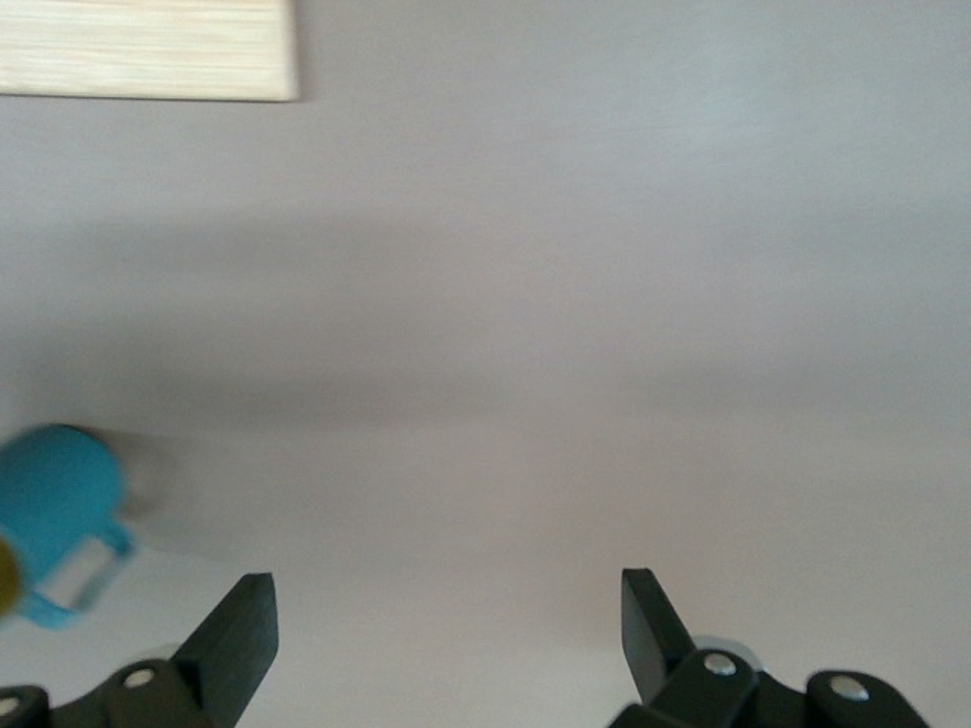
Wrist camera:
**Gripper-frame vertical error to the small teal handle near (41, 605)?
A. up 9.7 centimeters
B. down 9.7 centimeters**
B. down 9.7 centimeters

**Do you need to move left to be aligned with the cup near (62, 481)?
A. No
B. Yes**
B. Yes

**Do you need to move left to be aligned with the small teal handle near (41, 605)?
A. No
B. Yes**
B. Yes

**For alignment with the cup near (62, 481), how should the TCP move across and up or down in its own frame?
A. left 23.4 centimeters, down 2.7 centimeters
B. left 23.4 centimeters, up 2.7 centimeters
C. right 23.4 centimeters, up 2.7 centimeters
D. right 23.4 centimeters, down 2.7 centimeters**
A. left 23.4 centimeters, down 2.7 centimeters

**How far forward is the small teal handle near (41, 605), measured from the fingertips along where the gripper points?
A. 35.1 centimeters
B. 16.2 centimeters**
B. 16.2 centimeters

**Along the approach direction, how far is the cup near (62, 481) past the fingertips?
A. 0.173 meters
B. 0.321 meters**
A. 0.173 meters

